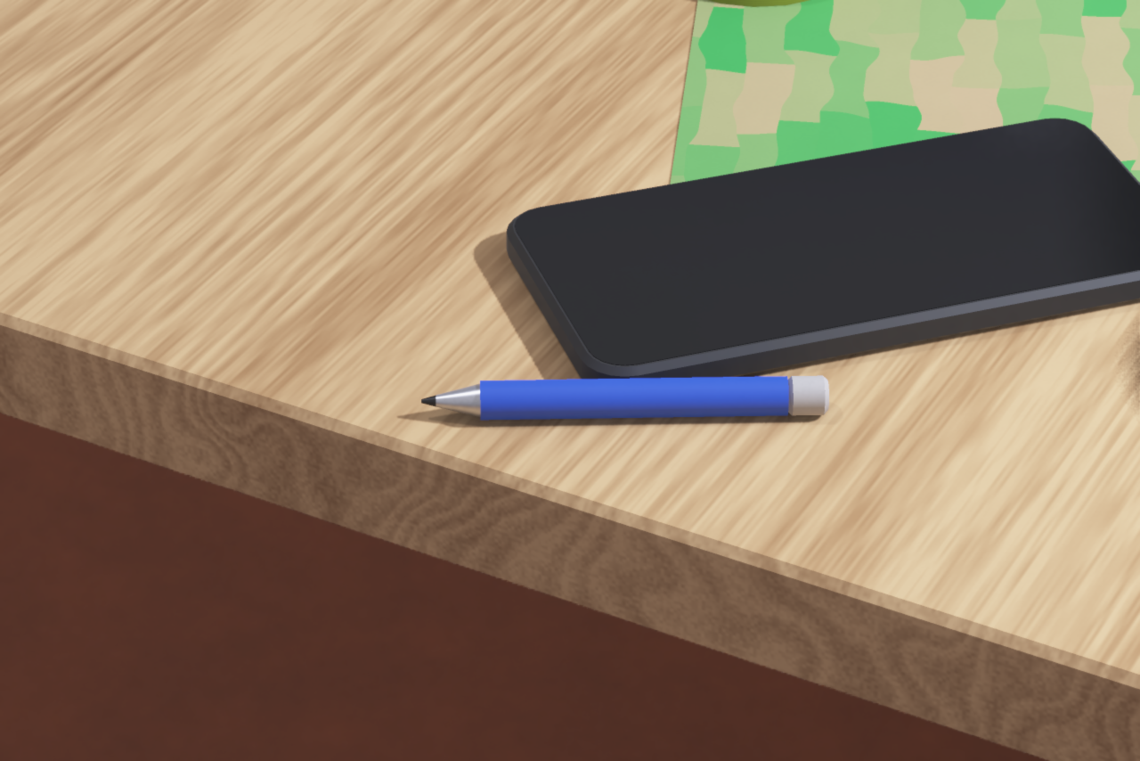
If you measured straight from the pen at x=639, y=397 to the phone at x=834, y=253 with a ruler, what would you get? [millimeters] Answer: 73
If you measured straight from the point at x=682, y=313 to the point at x=468, y=546 with a ruler, what would you get? [millimeters] Answer: 74
If you measured straight from the point at x=468, y=228 to the point at x=1006, y=261 with a ruler, what would you get? [millimeters] Answer: 129
If you measured straight from the point at x=831, y=202 to the point at x=1078, y=213 with a ruler, what would you get? [millimeters] Answer: 58
What is the distance between the camera and the pen at x=639, y=397? [millimeters] Answer: 765
Need to know if the point at x=554, y=27 is further from the camera than the point at x=682, y=313. Answer: yes
